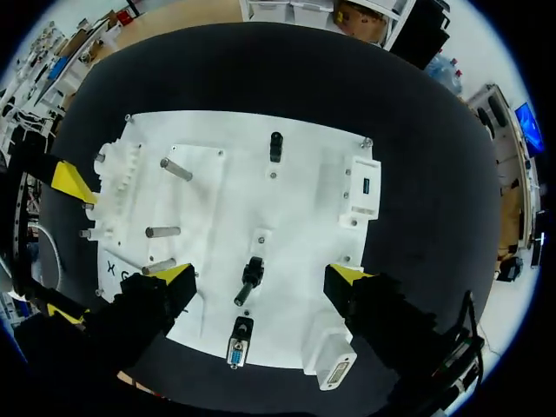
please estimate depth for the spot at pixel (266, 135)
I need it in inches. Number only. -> 6
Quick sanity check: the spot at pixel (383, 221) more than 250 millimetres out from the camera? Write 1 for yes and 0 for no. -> 0
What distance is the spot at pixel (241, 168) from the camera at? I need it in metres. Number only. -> 0.16
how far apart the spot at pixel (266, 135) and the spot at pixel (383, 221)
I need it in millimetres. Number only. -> 141
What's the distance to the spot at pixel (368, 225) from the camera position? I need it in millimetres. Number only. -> 155
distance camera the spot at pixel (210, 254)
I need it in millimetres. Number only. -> 151
